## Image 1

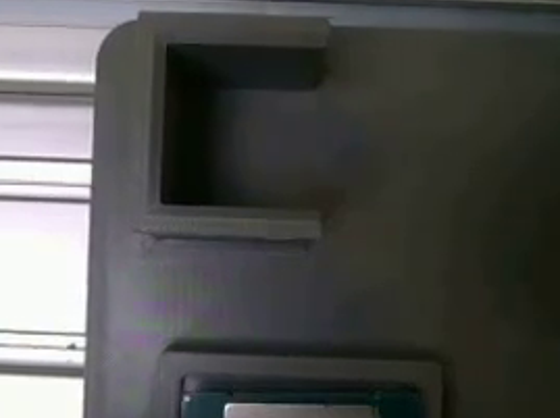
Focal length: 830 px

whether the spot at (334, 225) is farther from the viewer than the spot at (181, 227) yes
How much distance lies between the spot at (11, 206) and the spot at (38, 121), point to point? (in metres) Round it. 0.02 m
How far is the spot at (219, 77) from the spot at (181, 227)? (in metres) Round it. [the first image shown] 0.04 m
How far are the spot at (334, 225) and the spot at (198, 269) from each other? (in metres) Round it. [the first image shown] 0.03 m
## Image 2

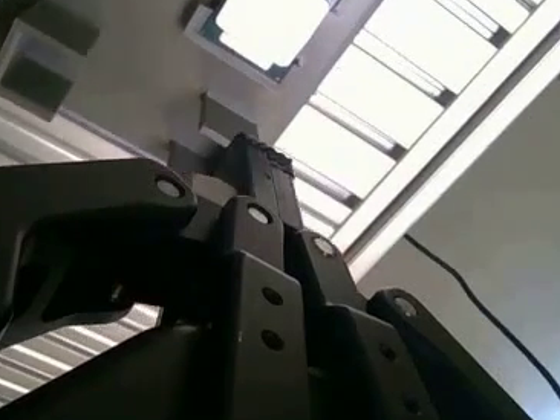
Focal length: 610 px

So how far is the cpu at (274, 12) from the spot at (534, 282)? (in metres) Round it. 1.42 m
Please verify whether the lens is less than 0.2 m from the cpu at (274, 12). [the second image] no
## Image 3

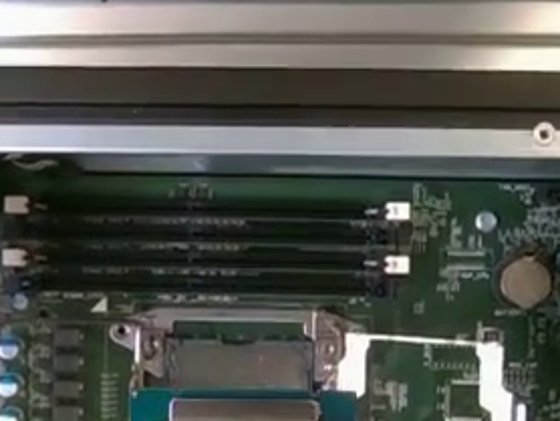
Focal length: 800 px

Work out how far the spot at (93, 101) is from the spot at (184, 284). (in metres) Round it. 0.16 m
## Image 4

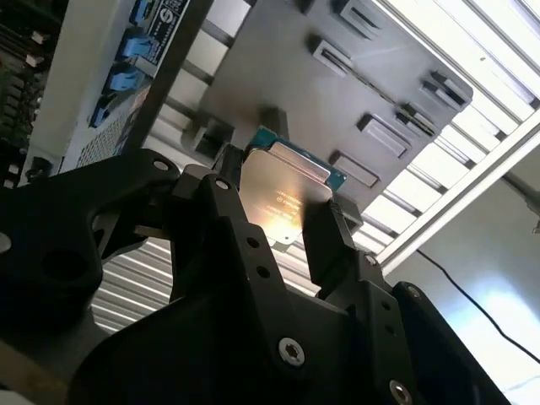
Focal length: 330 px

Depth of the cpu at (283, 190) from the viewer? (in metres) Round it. 0.14 m
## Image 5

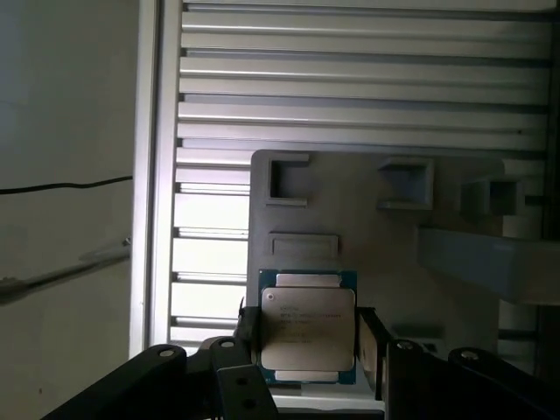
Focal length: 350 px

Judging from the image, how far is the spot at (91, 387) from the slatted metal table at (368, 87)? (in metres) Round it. 0.29 m
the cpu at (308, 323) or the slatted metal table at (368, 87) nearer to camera the cpu
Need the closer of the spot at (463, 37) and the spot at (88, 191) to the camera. the spot at (463, 37)
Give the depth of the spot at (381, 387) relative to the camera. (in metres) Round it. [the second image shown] 0.09 m
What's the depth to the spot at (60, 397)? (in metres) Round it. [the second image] 0.07 m
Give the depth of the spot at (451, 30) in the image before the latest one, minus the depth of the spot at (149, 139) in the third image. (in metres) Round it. 0.13 m
